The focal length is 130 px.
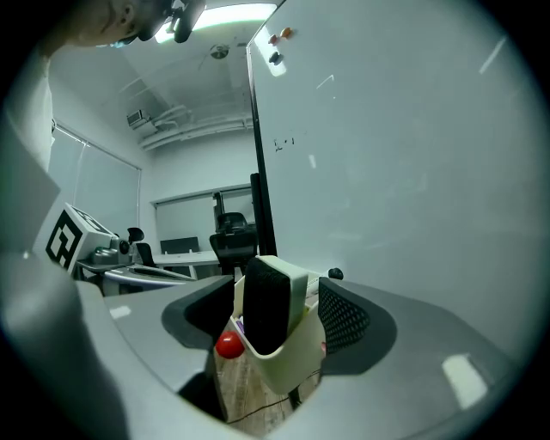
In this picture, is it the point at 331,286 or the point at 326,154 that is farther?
the point at 326,154

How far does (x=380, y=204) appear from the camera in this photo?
0.09m

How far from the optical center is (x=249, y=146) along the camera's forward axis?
2.18m

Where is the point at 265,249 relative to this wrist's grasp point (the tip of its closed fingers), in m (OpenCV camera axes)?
(-0.012, 0.008, 0.126)

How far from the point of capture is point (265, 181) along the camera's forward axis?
22.8cm

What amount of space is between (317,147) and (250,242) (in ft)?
4.24

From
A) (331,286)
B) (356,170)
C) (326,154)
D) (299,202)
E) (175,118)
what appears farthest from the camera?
(175,118)

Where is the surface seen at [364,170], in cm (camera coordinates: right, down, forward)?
(7.9, -4.1, 9.8)

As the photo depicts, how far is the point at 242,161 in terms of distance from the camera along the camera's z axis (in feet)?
7.14

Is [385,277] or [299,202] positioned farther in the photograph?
[299,202]

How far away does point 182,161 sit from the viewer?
80.73 inches

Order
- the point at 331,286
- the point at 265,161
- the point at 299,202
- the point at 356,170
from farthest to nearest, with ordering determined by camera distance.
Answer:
the point at 265,161
the point at 299,202
the point at 356,170
the point at 331,286

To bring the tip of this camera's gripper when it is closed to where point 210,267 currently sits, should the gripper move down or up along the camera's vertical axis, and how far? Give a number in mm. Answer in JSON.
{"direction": "down", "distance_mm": 664}

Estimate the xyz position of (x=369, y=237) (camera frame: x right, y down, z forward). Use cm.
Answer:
(8.4, 1.9, 10.0)

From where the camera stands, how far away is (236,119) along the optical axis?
5.941ft

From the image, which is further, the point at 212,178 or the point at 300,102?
the point at 212,178

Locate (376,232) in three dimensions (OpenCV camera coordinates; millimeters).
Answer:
(87, 14, 95)

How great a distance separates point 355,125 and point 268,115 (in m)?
0.17

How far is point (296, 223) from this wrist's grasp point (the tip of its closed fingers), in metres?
0.09

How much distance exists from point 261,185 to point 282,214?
0.07m

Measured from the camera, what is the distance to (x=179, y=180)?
2.06m

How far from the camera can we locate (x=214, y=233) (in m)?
2.15

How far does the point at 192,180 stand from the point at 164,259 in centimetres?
140.5

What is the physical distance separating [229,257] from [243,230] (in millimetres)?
354

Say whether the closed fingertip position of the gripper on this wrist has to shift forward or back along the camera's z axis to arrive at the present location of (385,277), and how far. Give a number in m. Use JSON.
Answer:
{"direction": "back", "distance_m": 0.019}

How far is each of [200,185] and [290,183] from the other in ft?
7.93

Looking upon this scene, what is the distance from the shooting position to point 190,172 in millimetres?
2078
